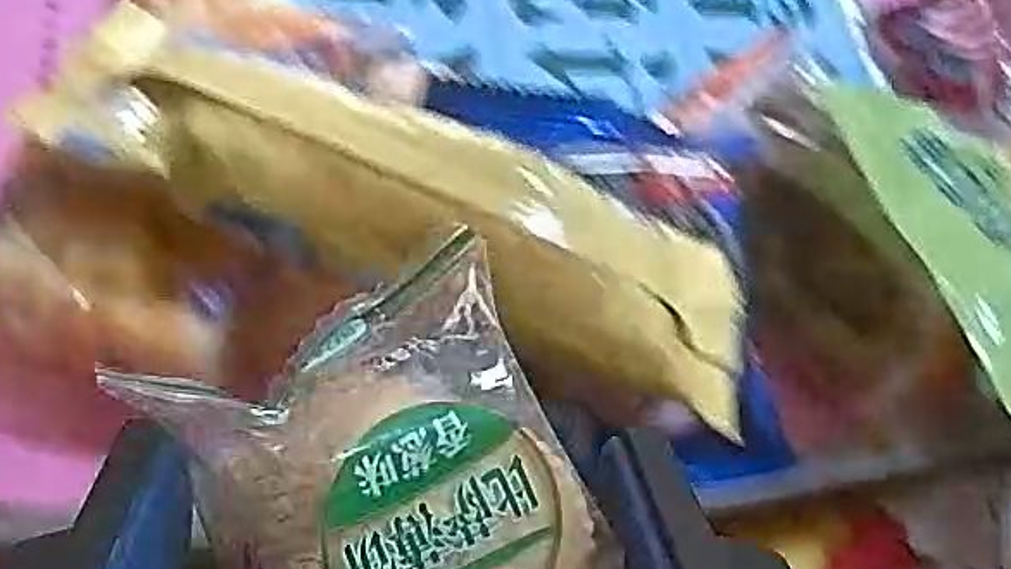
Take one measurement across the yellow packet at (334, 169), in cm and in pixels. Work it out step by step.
Physical size ≈ 11.5 cm
Endpoints: (71, 53), (740, 348)
Size in the image = sqrt((740 - 71)^2 + (348 - 53)^2) = 731 px
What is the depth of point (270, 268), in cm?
15.8
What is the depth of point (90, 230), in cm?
16.2
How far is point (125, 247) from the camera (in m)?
0.161
